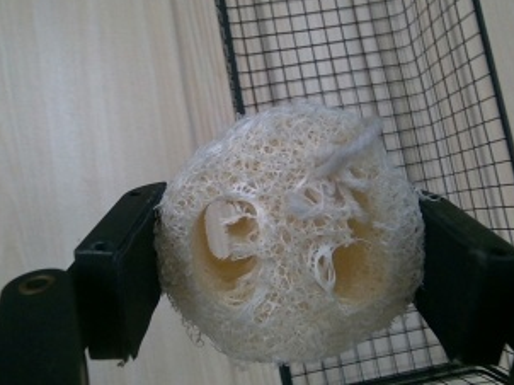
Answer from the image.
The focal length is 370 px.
1. For the basket and the loofah sponge, whose distance to the camera is larger?
the basket
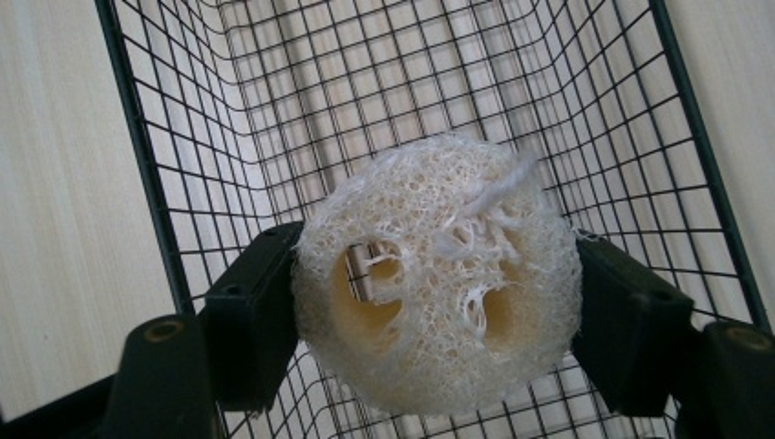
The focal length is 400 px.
2. For the basket and the loofah sponge, whose distance to the camera is larger?
the basket
